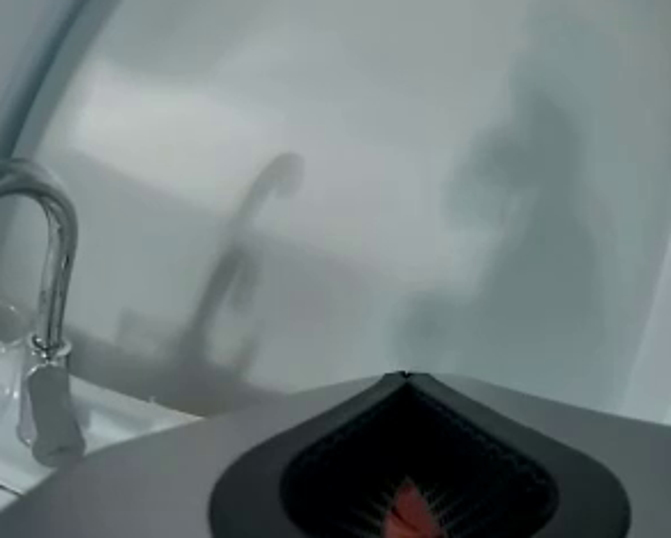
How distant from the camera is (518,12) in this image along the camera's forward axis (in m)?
0.550

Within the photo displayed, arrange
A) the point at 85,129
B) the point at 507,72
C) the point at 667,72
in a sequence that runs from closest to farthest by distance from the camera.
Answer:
the point at 85,129, the point at 507,72, the point at 667,72

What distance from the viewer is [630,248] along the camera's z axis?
0.760 m

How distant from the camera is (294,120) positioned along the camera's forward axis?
1.633 feet

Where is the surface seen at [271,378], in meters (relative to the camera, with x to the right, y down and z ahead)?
(-0.104, 0.176, 0.559)

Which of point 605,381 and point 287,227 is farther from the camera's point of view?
point 605,381

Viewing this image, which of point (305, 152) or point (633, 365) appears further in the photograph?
point (633, 365)

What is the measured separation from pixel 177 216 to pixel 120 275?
0.396ft

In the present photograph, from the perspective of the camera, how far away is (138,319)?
1.626 ft

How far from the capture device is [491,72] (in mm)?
559

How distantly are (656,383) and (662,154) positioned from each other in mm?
754

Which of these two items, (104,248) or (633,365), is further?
(633,365)

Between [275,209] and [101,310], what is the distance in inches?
11.73

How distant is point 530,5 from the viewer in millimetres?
553

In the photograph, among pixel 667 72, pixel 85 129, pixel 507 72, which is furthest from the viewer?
pixel 667 72

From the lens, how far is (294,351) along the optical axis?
559 millimetres

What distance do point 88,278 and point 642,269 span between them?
130.3 centimetres

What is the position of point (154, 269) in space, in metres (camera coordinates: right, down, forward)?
(-0.261, 0.005, 0.489)

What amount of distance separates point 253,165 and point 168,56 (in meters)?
0.211

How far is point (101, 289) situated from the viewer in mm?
477

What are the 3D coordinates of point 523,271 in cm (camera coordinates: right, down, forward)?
(38.7, 1.4, 65.4)

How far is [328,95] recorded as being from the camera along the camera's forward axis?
1.645ft

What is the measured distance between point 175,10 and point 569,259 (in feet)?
3.004
